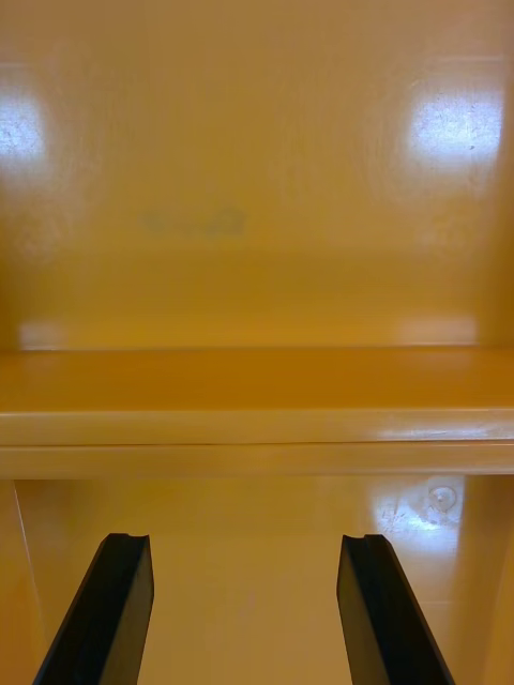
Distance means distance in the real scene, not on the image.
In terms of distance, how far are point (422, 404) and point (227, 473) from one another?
0.08 m

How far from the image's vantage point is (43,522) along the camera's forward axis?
25.8 centimetres

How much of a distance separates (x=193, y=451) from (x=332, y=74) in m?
0.17

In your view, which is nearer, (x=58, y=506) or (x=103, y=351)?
(x=103, y=351)

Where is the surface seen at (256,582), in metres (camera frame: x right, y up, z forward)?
(0.006, -0.155, 0.271)

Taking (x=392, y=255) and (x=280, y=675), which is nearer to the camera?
(x=392, y=255)

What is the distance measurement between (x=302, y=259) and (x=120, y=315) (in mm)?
97

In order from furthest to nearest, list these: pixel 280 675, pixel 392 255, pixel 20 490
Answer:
pixel 280 675, pixel 20 490, pixel 392 255

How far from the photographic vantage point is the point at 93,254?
0.689 ft

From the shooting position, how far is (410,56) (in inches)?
7.27

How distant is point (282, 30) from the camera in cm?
18.1

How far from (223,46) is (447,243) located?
138 mm

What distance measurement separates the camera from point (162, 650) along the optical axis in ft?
0.94

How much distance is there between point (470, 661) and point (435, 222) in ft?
1.00

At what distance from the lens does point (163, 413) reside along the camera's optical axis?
0.543 ft

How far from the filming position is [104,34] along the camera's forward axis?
18.2cm

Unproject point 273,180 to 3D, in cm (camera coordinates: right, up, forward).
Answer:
(1.2, 7.7, 20.0)

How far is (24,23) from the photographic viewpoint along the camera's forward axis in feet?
0.59

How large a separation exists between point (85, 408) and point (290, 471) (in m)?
0.09

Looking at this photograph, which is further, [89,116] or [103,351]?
[103,351]

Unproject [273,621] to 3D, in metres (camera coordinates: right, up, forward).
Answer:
(0.017, -0.187, 0.280)

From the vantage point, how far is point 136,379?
0.19 metres

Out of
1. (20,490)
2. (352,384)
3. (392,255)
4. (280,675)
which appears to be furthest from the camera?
(280,675)
